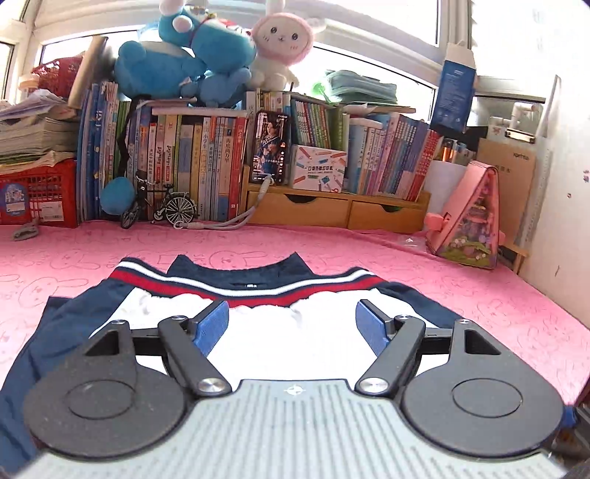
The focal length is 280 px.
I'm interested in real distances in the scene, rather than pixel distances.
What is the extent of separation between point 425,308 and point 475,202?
38.4cm

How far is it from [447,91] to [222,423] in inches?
32.76

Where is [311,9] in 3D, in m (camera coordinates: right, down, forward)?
(0.046, -0.628, 0.557)

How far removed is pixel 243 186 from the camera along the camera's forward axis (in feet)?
1.82

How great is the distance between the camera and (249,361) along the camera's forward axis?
0.22 metres

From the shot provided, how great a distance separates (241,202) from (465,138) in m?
0.64

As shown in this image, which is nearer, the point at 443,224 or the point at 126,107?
the point at 126,107

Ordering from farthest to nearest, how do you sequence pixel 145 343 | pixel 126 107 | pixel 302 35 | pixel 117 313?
pixel 302 35
pixel 126 107
pixel 117 313
pixel 145 343

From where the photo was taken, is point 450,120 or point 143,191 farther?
point 450,120

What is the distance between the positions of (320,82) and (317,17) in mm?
215

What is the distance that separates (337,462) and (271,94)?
25.06 inches

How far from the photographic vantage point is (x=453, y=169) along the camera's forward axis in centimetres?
60.9

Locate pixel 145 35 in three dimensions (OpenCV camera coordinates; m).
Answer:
(-0.337, -0.458, 0.426)

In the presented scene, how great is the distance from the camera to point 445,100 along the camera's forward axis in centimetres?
60.9

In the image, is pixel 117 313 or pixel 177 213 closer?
pixel 117 313

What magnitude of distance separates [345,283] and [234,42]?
19.57 inches

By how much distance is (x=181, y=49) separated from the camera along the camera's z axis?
1.472ft

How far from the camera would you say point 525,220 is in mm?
527

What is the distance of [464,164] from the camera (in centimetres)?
63.9

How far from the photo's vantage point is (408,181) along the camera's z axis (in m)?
0.70

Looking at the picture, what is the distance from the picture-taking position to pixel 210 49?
0.44 m

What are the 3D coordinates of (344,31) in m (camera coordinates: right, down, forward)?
(0.143, -0.593, 0.615)

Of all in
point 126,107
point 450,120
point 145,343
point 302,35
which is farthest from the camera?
point 450,120
